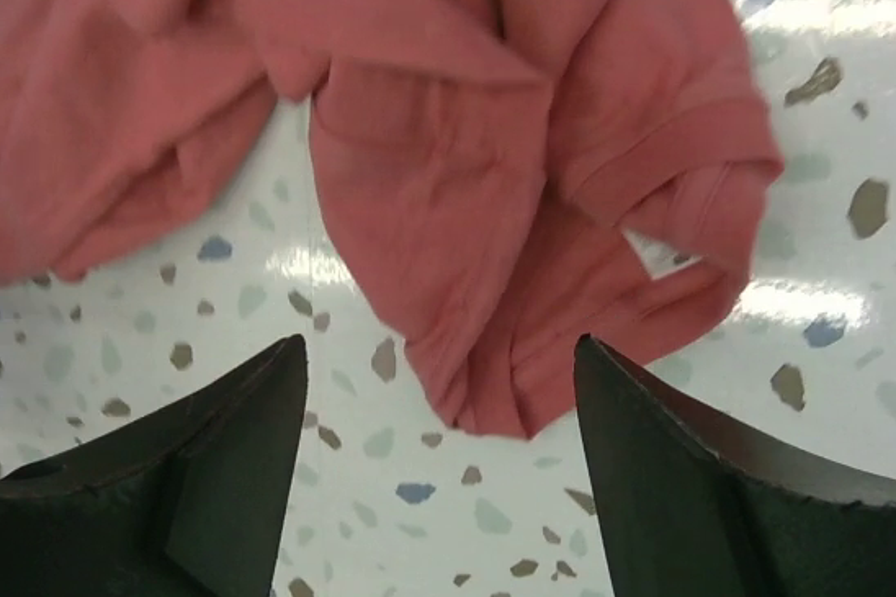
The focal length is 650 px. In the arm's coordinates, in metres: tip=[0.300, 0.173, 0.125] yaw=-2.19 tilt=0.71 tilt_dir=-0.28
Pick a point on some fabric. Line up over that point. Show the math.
Fabric: pixel (520, 58)
Going straight down, the gripper lands at: (507, 278)
Error right in the image: about 0.005 m
Error up in the image: about 0.075 m
Image right, in the arm's axes = (cos(yaw), sin(yaw)) = (cos(-2.19), sin(-2.19)) = (-0.580, -0.814)
Image up, in the arm's axes = (-sin(yaw), cos(yaw)) = (0.814, -0.580)
Move = error right * image right + error up * image up = 0.005 * (-0.580, -0.814) + 0.075 * (0.814, -0.580) = (0.058, -0.048) m
New position = tip + move = (0.300, 0.173) + (0.058, -0.048) = (0.358, 0.125) m
Length of the move = sqrt(0.058^2 + (-0.048)^2) = 0.075 m
Lined up before moving (within 0.02 m)? 0.075 >= 0.02, so no
